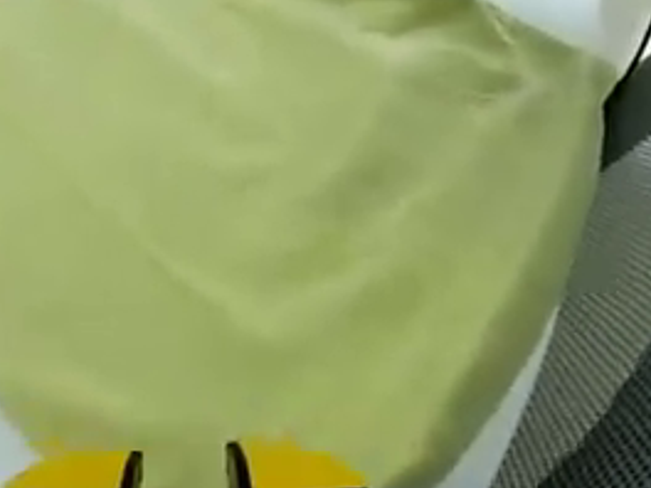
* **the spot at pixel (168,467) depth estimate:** 139 millimetres.
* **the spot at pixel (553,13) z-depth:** 351 millimetres.
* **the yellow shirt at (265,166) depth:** 208 millimetres.
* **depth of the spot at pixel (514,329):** 186 millimetres.
